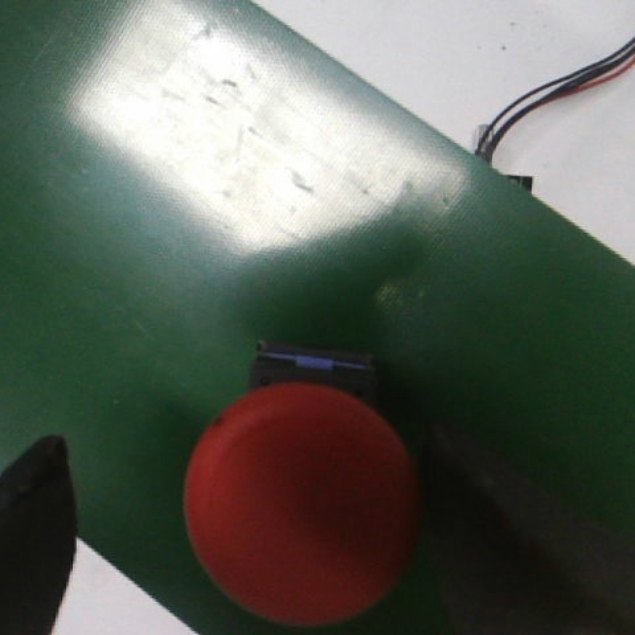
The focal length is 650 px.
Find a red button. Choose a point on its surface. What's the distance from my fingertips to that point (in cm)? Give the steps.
Where the fingertips would meet: at (250, 479), depth ≈ 11.7 cm
Red button: at (302, 506), depth ≈ 10.7 cm
Forward = object depth − fingertip depth = 10.7 − 11.7 = -1.0 cm
Right of the fingertips ≈ 0.9 cm
Down from the fingertips ≈ 0.2 cm
Distance = √(forward² + right² + down²) = √((-1.0)² + 0.9² + 0.2²) = 1.4 cm
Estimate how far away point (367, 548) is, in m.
0.107
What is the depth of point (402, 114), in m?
0.160
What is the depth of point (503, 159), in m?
0.223
